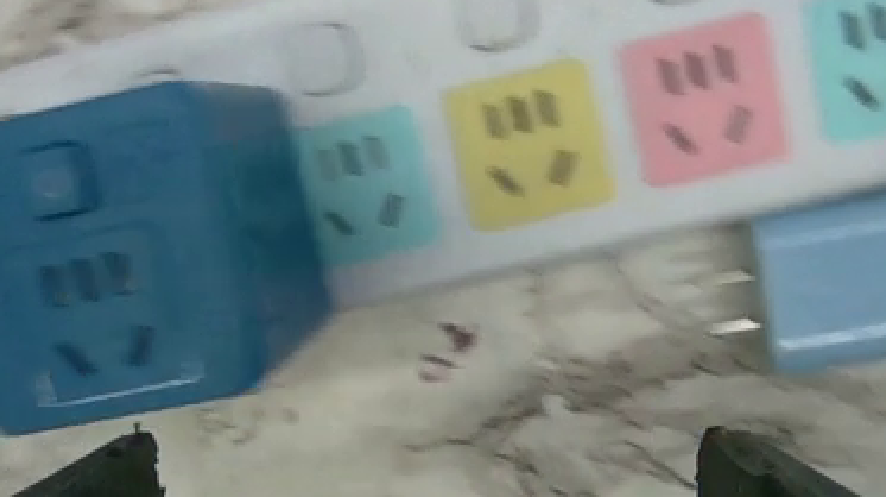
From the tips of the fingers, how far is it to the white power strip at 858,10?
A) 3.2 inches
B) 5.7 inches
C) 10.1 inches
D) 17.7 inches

B

